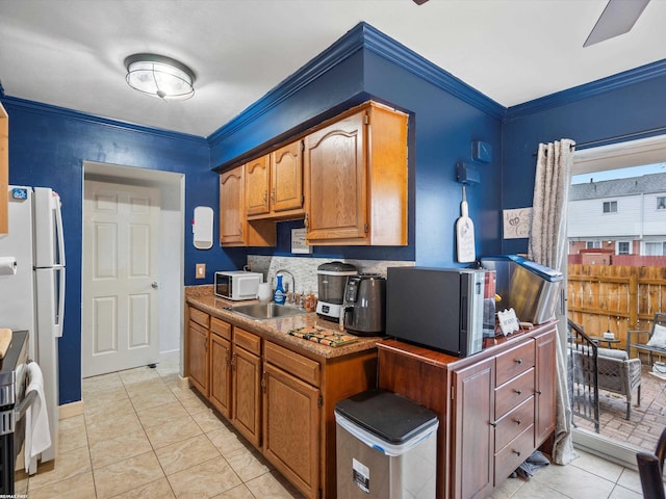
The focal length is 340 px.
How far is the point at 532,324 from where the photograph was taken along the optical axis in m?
2.13

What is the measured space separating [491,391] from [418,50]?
186 centimetres

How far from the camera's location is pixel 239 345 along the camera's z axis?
237 cm

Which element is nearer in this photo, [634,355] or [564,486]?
[564,486]

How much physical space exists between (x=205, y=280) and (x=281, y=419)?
6.36 ft

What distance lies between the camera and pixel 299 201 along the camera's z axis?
94.3 inches

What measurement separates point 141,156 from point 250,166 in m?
1.05

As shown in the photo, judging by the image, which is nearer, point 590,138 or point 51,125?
point 590,138

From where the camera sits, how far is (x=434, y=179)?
2.13 metres

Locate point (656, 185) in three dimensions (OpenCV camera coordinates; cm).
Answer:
(209, -41, 222)

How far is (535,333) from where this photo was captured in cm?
207

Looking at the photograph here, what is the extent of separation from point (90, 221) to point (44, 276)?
67.5 inches

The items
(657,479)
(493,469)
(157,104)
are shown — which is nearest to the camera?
(657,479)

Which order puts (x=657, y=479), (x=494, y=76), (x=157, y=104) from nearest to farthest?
(x=657, y=479), (x=494, y=76), (x=157, y=104)

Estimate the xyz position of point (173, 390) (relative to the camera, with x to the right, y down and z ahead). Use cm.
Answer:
(-156, 137, 334)

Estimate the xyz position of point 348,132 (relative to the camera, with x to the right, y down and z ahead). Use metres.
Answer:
(0.09, -0.68, 2.00)

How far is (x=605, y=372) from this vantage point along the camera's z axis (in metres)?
2.60

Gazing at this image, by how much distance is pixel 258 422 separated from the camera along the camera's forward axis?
2.16m

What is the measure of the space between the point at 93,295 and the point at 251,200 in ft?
7.12

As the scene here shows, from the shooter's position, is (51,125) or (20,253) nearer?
(20,253)

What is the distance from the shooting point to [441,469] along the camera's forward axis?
1526 mm

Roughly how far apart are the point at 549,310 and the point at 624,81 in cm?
150

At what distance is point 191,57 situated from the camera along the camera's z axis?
1989mm
